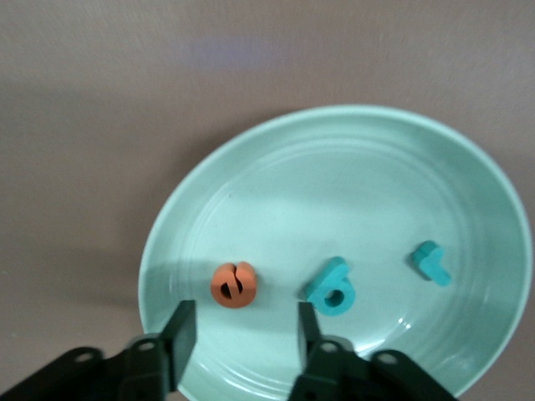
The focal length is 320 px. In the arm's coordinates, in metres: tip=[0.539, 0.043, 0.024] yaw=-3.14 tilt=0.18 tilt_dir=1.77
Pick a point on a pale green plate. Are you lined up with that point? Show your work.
Pale green plate: at (357, 183)
Spot straight below the gripper: (248, 301)
Offset right in the picture ≈ 0.058 m
Offset up in the picture ≈ 0.065 m
Picture right, in the arm's axes = (cos(yaw), sin(yaw)) = (cos(-3.14), sin(-3.14)) = (-1.000, -0.002)
Picture up, in the arm's axes = (-sin(yaw), cos(yaw)) = (0.002, -1.000)
Move = offset right * picture right + offset up * picture up = 0.058 * (-1.000, -0.002) + 0.065 * (0.002, -1.000) = (-0.058, -0.065) m
New position = tip + move = (0.539, 0.043) + (-0.058, -0.065) = (0.481, -0.022) m
Distance to move = sqrt((-0.058)^2 + (-0.065)^2) = 0.087 m
Lined up (within 0.02 m)? 0.087 >= 0.02, so no
